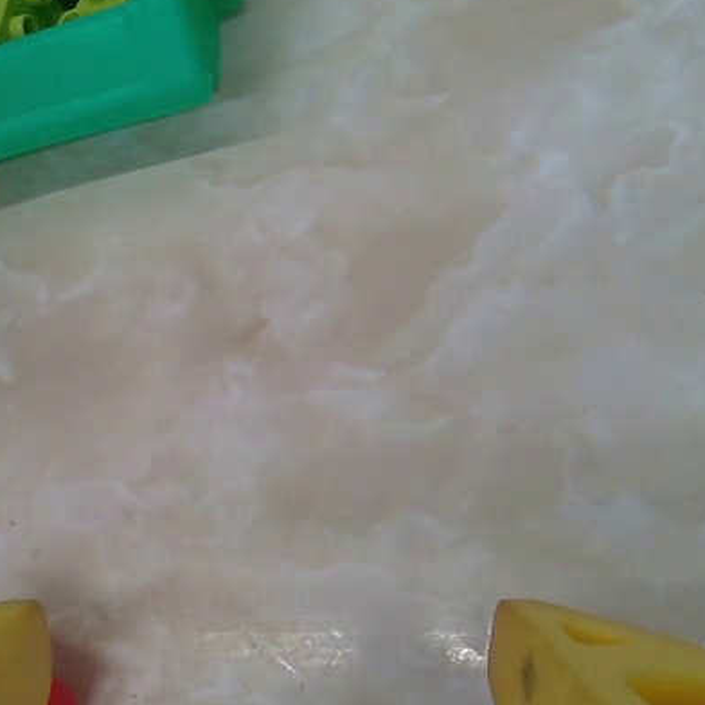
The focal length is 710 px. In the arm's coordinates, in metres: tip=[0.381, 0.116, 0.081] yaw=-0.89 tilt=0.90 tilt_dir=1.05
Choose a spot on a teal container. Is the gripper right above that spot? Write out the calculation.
Teal container: at (17, 81)
Spot straight below the gripper: (401, 636)
Offset right in the picture ≈ -0.086 m
Offset up in the picture ≈ 0.147 m
Picture right, in the arm's axes = (cos(yaw), sin(yaw)) = (cos(-0.89), sin(-0.89)) = (0.629, -0.777)
Picture up, in the arm's axes = (-sin(yaw), cos(yaw)) = (0.777, 0.629)
Move = offset right × picture right + offset up × picture up = -0.086 × (0.629, -0.777) + 0.147 × (0.777, 0.629) = (0.060, 0.159) m
Goal = tip + move = (0.381, 0.116) + (0.060, 0.159) = (0.441, 0.275) m
Distance to move = √(0.060² + 0.159²) = 0.170 m
Lined up (within 0.02 m)? 0.170 ≥ 0.02, so no
